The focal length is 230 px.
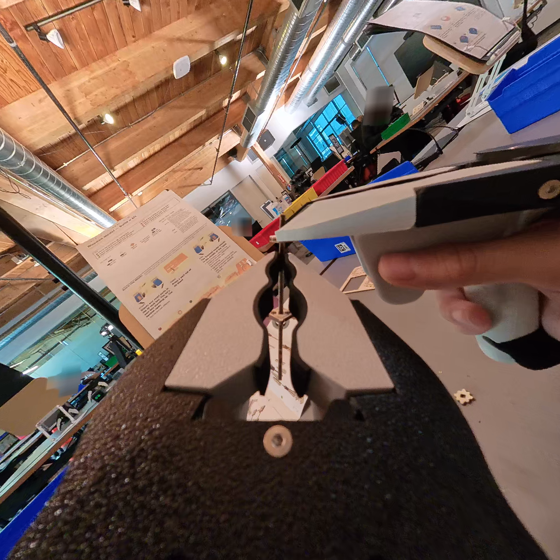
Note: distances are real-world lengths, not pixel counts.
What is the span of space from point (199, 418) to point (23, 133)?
3.88m

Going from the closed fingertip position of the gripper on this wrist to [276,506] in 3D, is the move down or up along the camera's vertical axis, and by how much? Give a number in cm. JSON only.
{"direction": "down", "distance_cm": 5.4}

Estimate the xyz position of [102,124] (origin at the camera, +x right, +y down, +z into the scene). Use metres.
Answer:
(-2.574, -2.253, 3.408)

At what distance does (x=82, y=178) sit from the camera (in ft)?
11.89

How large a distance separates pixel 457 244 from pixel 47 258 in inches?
41.84

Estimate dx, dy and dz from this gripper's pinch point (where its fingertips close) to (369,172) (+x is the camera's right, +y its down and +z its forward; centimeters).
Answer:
(159.9, -190.9, 405.1)

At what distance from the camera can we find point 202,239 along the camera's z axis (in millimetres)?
608

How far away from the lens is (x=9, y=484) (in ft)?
4.74

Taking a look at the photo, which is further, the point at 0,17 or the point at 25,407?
the point at 0,17

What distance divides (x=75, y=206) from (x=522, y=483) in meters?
4.32

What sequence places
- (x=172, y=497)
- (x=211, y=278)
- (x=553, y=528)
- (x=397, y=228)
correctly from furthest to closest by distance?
(x=211, y=278), (x=553, y=528), (x=397, y=228), (x=172, y=497)

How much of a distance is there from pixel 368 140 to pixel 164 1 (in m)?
2.94

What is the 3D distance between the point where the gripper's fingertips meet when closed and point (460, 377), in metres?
0.20

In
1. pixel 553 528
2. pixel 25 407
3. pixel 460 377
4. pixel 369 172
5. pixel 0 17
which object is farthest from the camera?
pixel 369 172

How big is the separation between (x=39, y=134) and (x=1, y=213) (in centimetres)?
277.9

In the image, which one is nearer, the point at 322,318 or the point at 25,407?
the point at 322,318

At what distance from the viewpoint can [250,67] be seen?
4528mm

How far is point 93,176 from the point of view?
3.68 metres

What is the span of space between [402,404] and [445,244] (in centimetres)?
7.7

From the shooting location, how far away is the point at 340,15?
4.25 meters

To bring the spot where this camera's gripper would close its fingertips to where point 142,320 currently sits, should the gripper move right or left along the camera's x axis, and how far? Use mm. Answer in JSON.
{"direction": "left", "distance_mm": 308}

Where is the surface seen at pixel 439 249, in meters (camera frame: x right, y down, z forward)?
(0.070, -0.013, 0.104)

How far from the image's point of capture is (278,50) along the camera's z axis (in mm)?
3674

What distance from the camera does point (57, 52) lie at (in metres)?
2.34

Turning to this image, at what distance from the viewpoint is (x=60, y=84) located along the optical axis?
2546mm

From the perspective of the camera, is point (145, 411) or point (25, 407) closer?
point (145, 411)

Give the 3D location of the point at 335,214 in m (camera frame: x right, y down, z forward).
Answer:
(0.025, -0.029, 0.105)
